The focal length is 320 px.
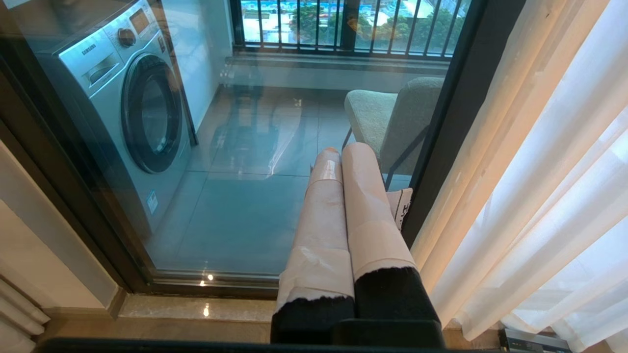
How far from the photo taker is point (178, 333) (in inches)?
42.33

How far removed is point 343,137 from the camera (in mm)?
677

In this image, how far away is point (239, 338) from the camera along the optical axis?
1.062 m

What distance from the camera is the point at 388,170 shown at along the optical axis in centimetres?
72.8
